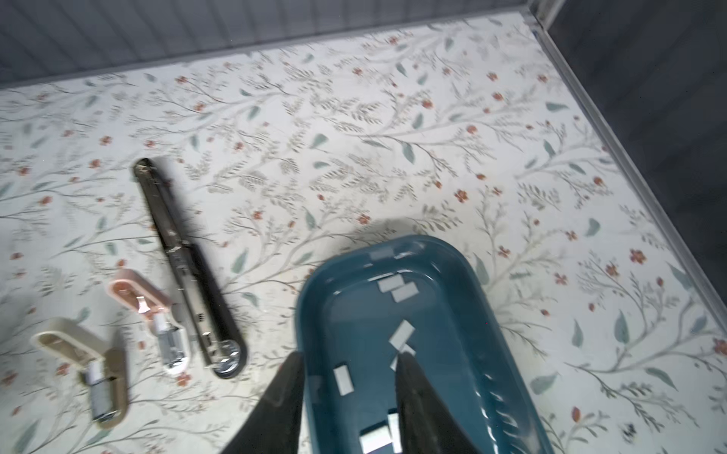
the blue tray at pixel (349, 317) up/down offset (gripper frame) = 12.2 centimeters down
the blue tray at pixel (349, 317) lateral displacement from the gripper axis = 0.2 centimeters right
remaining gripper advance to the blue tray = 13.9 centimeters
